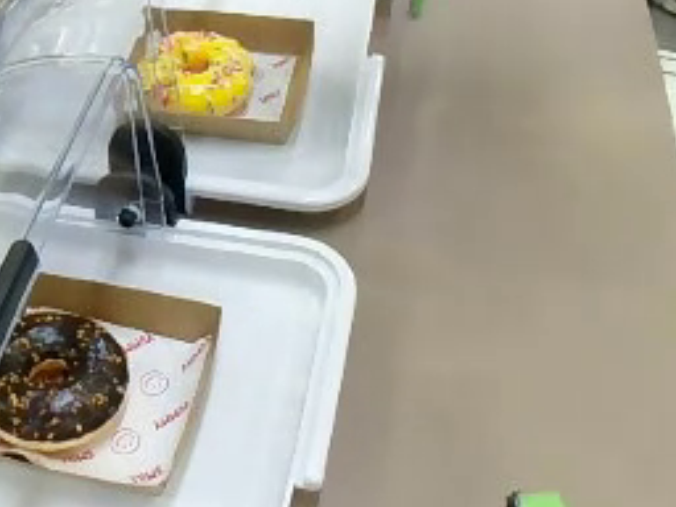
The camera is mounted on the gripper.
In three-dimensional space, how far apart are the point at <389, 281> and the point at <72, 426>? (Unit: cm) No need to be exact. Roughly 24 cm.
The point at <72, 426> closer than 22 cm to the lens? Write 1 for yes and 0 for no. 0
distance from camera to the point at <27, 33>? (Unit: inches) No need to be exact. The point at <27, 33> sits about 22 in away.
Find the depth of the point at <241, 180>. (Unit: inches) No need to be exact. It's 26 in away.
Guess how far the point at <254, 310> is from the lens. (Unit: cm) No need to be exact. Somewhere near 62 cm.
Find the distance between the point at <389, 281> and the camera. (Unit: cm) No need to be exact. Estimated at 66 cm.
